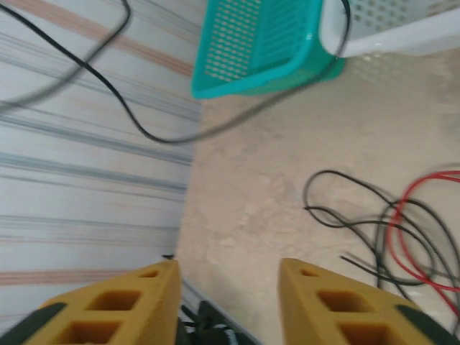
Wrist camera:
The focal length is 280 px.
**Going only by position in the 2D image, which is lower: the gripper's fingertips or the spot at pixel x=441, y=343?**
In the 2D image, the spot at pixel x=441, y=343 appears lower than the gripper's fingertips.

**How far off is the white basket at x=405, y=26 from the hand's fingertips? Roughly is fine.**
That's about 9 inches.

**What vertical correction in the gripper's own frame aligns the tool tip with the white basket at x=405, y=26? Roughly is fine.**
Go 3 inches up.

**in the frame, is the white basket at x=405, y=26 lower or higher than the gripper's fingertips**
In the frame, the white basket at x=405, y=26 appears higher than the gripper's fingertips.

